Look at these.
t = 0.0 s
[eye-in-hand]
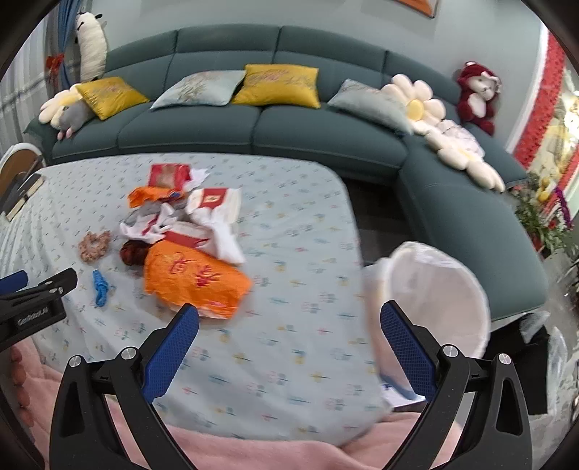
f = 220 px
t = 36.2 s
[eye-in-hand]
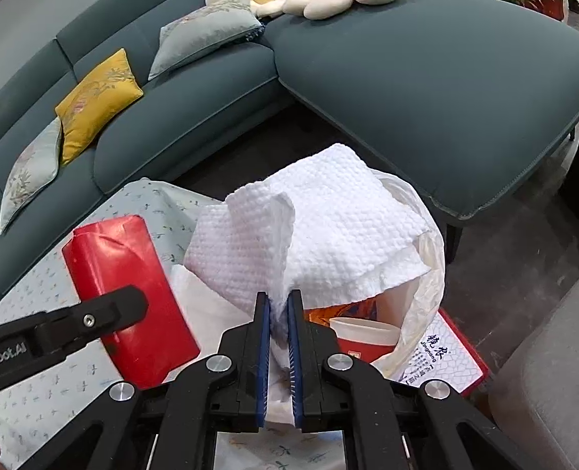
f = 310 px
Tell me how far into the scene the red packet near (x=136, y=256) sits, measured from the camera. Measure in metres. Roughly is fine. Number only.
0.16

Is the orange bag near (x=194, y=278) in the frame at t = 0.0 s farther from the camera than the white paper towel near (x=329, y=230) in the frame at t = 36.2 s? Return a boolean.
True

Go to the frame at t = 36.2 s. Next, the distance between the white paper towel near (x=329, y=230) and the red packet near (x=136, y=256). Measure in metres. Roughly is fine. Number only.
0.10

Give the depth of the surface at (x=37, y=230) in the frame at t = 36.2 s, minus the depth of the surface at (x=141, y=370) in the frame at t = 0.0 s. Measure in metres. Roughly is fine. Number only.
0.78

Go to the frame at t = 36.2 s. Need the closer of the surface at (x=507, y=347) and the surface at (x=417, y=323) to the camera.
surface at (x=417, y=323)

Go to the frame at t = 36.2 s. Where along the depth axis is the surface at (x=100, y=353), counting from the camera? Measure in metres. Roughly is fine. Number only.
0.33

